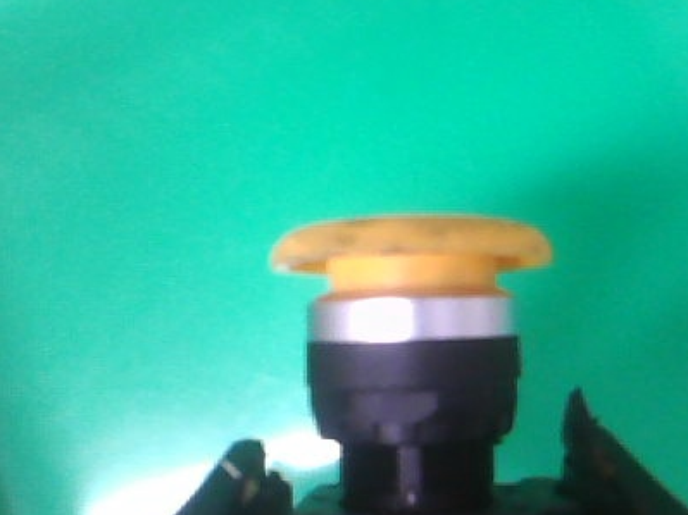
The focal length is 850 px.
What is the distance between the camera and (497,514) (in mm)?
91

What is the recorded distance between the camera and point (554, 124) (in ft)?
0.675

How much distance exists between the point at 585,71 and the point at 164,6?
107 mm

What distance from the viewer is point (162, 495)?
202 mm

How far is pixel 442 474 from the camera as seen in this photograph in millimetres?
95

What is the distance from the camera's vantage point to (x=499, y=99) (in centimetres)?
20.8

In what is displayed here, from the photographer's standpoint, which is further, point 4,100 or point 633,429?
point 4,100

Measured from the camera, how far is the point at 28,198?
8.60 inches

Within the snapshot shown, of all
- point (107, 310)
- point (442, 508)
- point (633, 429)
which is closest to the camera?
point (442, 508)

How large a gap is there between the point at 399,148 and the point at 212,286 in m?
0.057

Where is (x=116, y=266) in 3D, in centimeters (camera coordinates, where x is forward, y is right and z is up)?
(21.4, -5.6, -0.2)

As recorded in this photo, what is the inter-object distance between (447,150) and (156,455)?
101 millimetres

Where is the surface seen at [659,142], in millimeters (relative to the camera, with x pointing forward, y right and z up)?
(202, 76, 28)

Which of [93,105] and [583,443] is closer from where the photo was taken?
[583,443]

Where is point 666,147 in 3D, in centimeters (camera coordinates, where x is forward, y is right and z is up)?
(20.2, 7.8, 2.7)

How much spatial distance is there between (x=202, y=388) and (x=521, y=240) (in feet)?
0.389

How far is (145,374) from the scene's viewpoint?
0.209 m

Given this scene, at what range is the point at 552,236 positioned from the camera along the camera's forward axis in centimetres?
20.2

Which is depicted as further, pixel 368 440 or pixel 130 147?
pixel 130 147

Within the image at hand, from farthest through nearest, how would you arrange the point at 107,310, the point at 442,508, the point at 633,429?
the point at 107,310 > the point at 633,429 > the point at 442,508

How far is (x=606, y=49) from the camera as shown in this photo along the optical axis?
20.7 centimetres

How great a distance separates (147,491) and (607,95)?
0.477 feet

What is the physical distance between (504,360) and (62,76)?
0.531 ft
